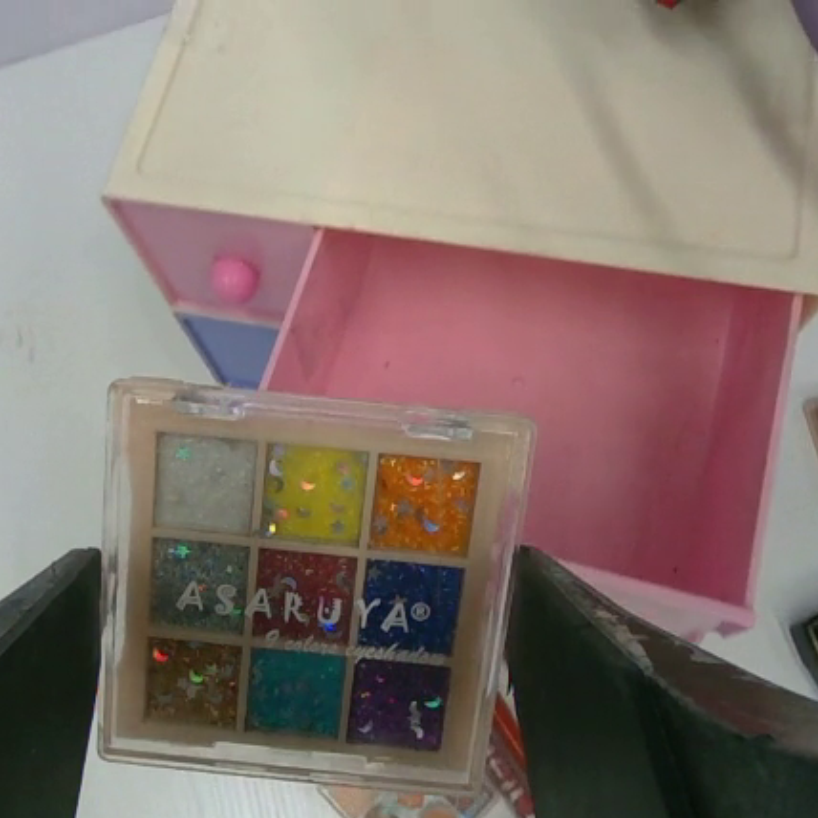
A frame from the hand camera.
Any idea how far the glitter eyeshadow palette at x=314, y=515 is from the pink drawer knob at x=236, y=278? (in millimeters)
around 185 mm
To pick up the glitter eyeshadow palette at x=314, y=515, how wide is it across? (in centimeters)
around 6.7 cm
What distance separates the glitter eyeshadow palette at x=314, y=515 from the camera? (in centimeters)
around 13.6 cm
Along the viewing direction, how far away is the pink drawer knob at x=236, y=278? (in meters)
around 0.302 m
